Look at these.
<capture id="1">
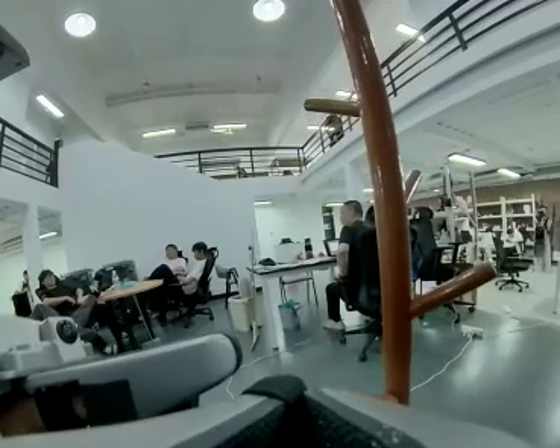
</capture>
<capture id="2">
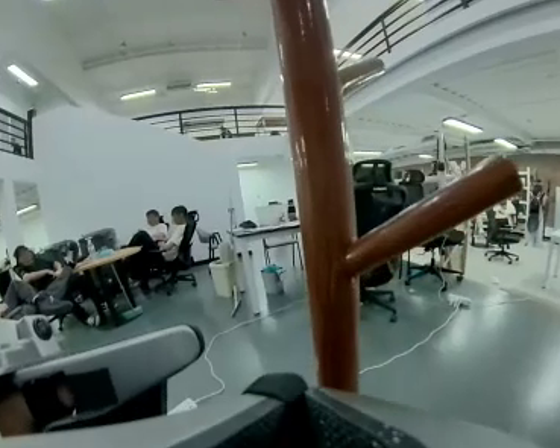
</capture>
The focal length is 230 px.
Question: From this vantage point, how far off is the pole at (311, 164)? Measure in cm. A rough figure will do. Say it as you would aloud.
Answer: Twelve centimetres.

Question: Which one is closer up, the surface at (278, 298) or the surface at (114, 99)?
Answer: The surface at (278, 298).

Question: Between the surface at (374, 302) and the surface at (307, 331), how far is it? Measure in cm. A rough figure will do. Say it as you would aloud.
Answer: Sixty-three centimetres.

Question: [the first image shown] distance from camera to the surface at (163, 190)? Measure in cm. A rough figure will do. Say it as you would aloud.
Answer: Four hundred forty-five centimetres.

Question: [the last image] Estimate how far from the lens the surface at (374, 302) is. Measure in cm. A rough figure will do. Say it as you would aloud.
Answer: One hundred seventy-eight centimetres.

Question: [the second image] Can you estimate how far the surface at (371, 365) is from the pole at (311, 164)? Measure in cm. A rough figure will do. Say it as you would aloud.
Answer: One hundred forty-six centimetres.

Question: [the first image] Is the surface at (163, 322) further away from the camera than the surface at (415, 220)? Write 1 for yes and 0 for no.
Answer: 1

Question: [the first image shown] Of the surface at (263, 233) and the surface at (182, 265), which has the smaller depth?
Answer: The surface at (182, 265).

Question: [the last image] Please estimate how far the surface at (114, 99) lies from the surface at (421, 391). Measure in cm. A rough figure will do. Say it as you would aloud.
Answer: Seven hundred thirty-seven centimetres.

